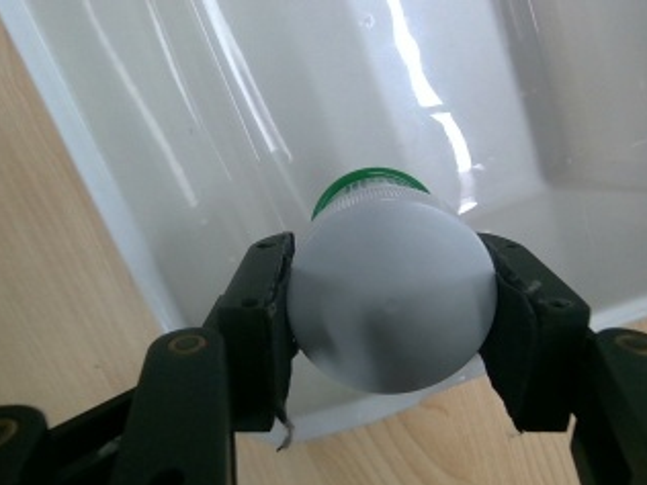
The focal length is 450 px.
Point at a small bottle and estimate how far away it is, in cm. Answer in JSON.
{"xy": [392, 287], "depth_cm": 8.5}
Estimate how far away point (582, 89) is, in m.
0.215
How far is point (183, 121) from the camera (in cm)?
21.9
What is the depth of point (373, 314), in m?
0.086
